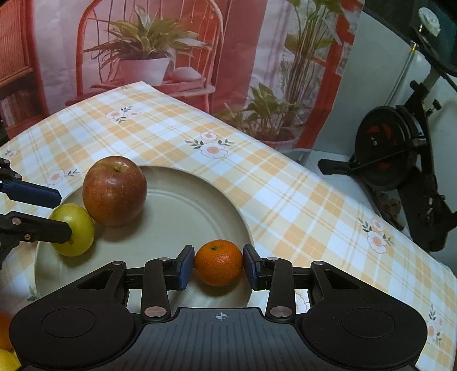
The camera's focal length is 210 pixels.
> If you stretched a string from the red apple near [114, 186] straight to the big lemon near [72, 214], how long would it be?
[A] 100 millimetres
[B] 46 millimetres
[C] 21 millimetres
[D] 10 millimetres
[B]
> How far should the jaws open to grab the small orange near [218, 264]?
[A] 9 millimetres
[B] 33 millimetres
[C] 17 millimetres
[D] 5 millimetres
[B]
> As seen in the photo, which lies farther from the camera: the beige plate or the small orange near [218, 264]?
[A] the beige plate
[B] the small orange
[A]
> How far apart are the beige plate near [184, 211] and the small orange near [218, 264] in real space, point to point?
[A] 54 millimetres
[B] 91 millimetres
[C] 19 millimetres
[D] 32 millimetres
[B]
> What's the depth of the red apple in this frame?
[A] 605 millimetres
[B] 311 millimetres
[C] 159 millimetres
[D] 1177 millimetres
[C]
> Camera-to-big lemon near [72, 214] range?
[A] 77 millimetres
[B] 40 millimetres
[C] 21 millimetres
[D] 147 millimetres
[D]
